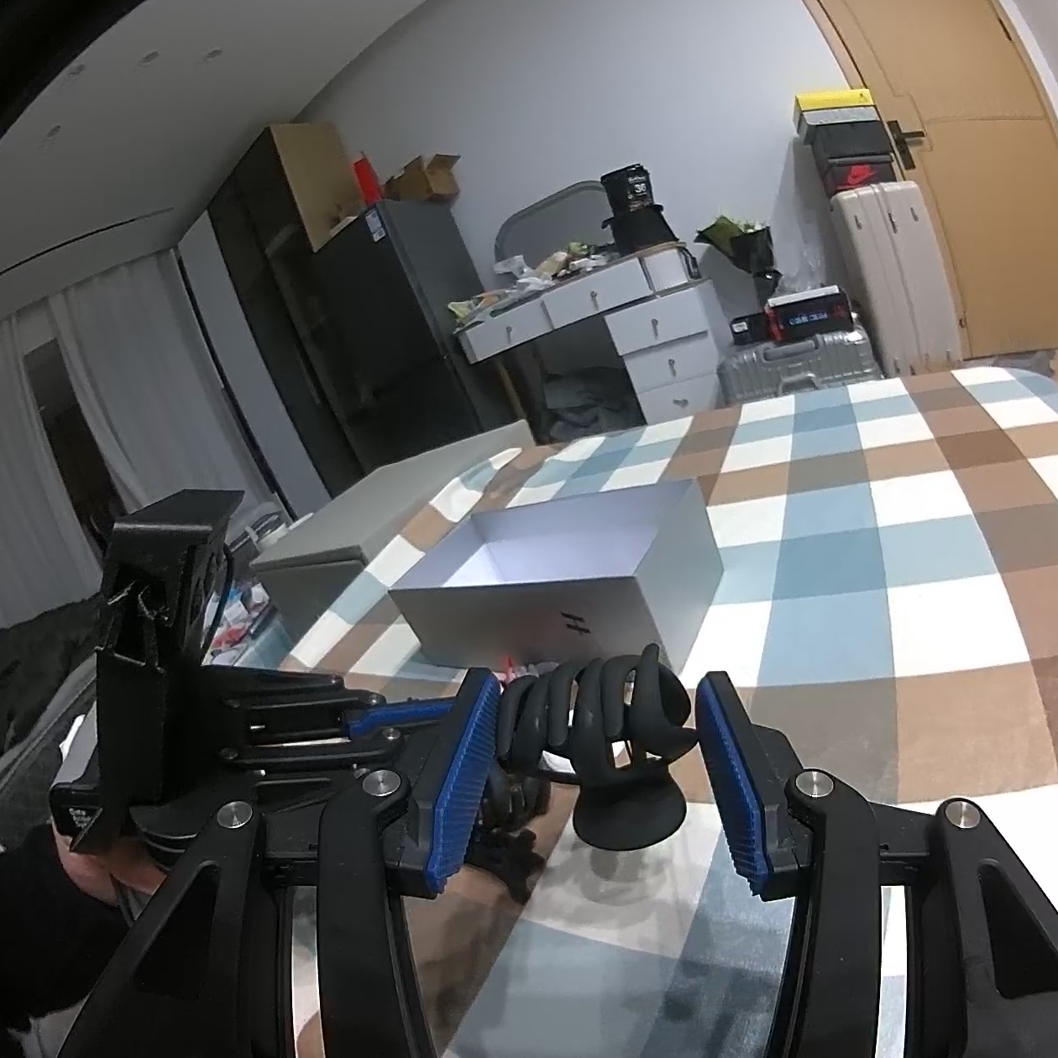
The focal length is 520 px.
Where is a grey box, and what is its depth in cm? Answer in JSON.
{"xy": [636, 578], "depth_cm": 21.8}
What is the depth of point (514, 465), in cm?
67.2
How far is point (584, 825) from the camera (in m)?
0.126
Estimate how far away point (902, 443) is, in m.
0.362
